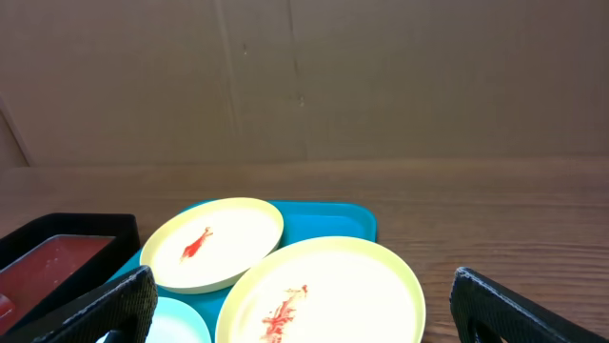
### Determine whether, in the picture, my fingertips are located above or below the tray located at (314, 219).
below

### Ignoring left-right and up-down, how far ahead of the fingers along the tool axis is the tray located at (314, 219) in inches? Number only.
11.7

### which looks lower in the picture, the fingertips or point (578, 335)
point (578, 335)

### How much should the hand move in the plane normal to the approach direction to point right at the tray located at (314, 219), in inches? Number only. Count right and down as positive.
+0.6, +6.9

